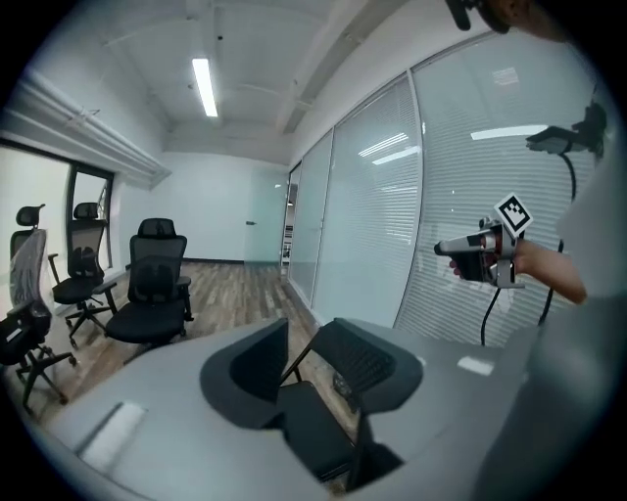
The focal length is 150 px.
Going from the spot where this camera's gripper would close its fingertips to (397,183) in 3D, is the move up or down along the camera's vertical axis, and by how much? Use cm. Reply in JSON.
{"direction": "up", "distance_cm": 47.1}

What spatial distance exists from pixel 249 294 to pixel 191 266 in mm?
1820

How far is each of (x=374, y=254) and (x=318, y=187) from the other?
1266 millimetres

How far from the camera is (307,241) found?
216.3cm

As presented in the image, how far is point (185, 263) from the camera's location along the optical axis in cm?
282.7

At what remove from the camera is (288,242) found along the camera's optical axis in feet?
12.65

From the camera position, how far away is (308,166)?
7.434 ft

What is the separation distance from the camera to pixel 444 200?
555 millimetres

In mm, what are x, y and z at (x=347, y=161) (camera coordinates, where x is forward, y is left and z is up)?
(1298, -353, 857)

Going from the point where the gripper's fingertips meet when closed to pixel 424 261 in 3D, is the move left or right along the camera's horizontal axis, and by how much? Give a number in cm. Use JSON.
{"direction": "right", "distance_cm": 57.8}

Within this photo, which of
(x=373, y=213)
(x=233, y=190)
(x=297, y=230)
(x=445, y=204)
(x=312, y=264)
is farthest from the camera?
(x=233, y=190)

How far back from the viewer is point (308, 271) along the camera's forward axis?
2.08m

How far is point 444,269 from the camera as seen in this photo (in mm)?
556

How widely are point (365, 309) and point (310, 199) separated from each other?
1.68 metres

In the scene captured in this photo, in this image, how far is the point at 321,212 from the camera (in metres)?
1.76

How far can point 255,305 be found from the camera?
6.069 feet

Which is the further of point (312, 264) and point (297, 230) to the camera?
point (297, 230)

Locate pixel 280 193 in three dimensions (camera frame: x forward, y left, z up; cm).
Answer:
(351.5, 75.5, 140.9)

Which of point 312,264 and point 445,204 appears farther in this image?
point 312,264

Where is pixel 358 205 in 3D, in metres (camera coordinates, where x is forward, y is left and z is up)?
(1.164, -0.388, 0.362)

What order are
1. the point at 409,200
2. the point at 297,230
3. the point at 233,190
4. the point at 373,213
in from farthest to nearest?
the point at 233,190 → the point at 297,230 → the point at 373,213 → the point at 409,200

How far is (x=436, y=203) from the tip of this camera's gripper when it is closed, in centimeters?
83.8

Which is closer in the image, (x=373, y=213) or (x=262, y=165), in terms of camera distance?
(x=373, y=213)

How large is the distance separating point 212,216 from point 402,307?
376.0cm

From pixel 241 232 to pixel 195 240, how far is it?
111.8 cm

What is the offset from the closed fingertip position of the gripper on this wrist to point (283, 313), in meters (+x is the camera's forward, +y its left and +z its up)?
(1.679, 0.358, -0.768)

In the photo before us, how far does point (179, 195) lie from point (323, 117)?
132.02 inches
